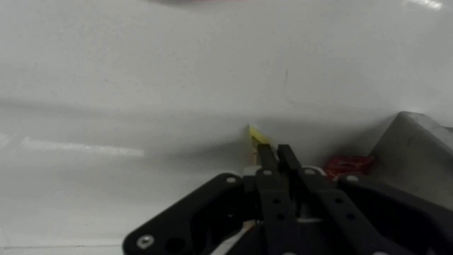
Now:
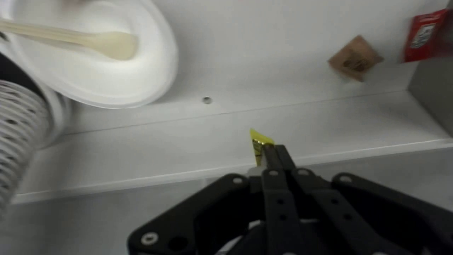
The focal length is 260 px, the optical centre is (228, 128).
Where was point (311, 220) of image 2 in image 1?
on the gripper
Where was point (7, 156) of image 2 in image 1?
out of view
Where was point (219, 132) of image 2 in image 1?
out of view
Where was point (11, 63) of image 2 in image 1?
out of view
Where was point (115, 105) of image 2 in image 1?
out of view
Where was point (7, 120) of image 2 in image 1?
out of view
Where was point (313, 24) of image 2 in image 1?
[162, 139]
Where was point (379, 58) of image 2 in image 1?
hidden
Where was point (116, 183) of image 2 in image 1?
out of view
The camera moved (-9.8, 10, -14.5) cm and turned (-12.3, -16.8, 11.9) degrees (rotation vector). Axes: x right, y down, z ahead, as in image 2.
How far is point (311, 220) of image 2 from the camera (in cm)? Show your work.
In image 1: it moves with the camera, so can't triangulate
Depth by eye ~ 10.0 cm
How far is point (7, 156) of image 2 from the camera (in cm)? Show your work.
In image 1: out of view, so can't triangulate
Depth by eye ~ 27.6 cm
